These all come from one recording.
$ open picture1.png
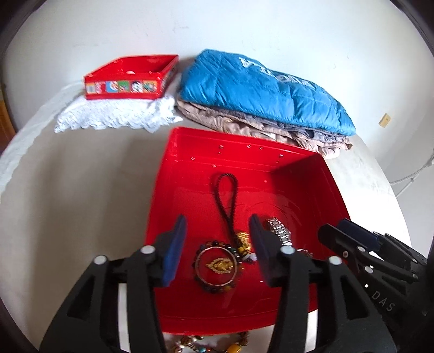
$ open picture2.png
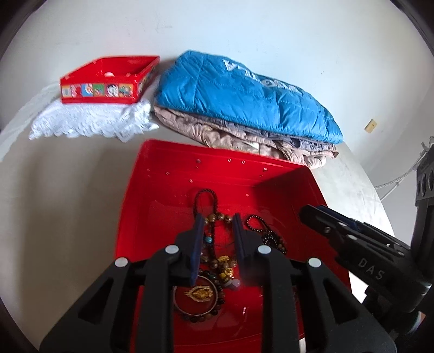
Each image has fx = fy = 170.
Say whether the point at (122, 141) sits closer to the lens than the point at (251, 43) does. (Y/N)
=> Y
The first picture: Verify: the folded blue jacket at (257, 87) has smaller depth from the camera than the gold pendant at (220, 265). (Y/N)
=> N
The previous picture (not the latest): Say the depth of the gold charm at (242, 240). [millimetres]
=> 203
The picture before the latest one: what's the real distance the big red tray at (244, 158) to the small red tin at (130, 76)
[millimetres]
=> 313
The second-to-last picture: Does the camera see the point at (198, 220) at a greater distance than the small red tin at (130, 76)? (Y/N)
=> N
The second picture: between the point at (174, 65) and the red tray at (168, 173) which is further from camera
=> point at (174, 65)
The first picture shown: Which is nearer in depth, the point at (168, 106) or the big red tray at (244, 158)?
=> big red tray at (244, 158)
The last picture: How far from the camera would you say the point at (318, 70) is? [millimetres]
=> 462
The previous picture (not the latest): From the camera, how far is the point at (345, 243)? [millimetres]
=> 98
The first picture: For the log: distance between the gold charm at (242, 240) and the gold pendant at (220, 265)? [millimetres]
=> 45
